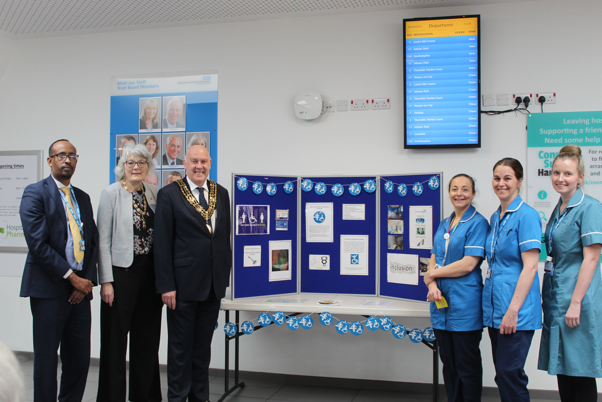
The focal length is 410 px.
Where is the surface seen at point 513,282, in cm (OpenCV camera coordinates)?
(102, 39, 198)

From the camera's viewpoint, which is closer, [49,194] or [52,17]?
[49,194]

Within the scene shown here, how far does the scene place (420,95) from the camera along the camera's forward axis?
3.01 m

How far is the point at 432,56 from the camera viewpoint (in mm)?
2990

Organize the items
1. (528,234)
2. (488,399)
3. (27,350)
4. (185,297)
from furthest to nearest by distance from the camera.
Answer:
(27,350), (488,399), (185,297), (528,234)

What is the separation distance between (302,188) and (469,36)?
1601 mm

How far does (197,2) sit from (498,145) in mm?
2436

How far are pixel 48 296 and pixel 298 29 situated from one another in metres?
2.53

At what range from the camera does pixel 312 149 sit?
3.26 metres

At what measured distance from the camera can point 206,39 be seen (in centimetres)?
342

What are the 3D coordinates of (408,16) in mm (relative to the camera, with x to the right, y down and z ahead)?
(813, -1387, 3121)

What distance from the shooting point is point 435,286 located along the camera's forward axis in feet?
7.33

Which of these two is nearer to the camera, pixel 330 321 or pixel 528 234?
pixel 528 234

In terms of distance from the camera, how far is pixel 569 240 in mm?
1979

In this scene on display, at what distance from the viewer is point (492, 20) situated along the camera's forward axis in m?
3.02

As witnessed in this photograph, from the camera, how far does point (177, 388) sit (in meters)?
2.39

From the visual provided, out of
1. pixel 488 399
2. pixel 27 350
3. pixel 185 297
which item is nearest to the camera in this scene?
pixel 185 297

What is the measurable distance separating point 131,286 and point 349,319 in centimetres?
155

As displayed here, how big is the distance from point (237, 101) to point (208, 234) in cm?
137

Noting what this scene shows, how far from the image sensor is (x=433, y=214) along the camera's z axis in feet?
8.88

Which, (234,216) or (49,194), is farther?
(234,216)

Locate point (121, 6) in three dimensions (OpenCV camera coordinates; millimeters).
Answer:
(-1363, -1469, 3143)

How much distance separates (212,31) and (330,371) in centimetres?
287
